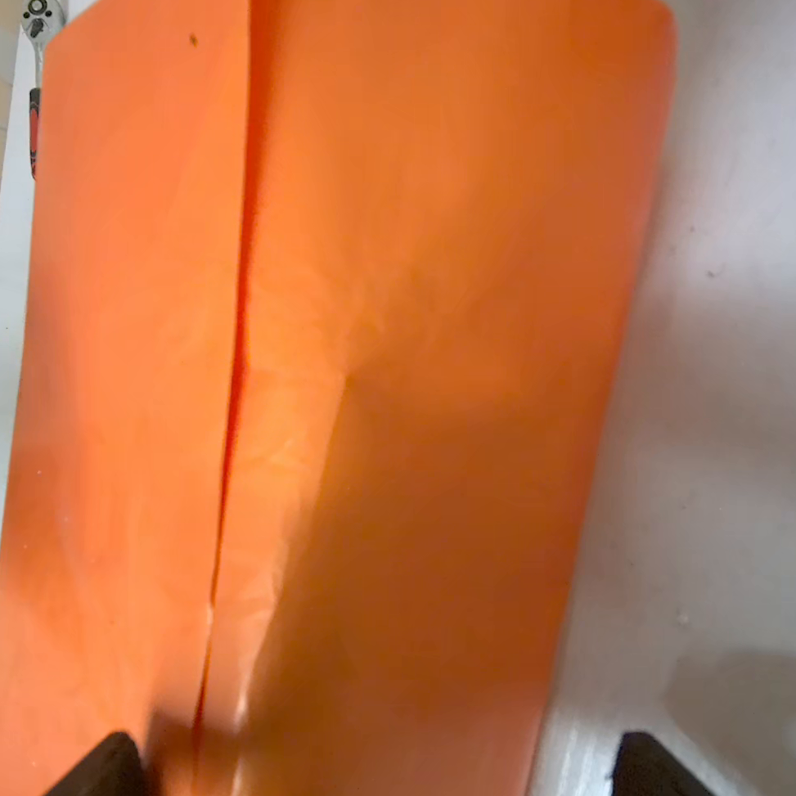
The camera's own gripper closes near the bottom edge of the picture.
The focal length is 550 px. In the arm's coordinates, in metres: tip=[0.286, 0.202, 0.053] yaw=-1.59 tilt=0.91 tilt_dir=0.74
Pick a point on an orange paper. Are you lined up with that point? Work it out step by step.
Orange paper: at (348, 165)
Where the gripper would land, going straight down: (374, 763)
Offset right in the image ≈ 0.019 m (measured parallel to the ground, though from here the point appears left of the landing spot)
Offset up in the image ≈ 0.082 m
Image right, in the arm's axes = (cos(yaw), sin(yaw)) = (cos(-1.59), sin(-1.59)) = (-0.019, -1.000)
Image up, in the arm's axes = (-sin(yaw), cos(yaw)) = (1.000, -0.019)
Move = offset right × image right + offset up × image up = 0.019 × (-0.019, -1.000) + 0.082 × (1.000, -0.019) = (0.082, -0.021) m
New position = tip + move = (0.286, 0.202) + (0.082, -0.021) = (0.368, 0.181) m
Length of the move = √(0.082² + (-0.021)²) = 0.085 m
Lined up (within 0.02 m)? 0.085 ≥ 0.02, so no
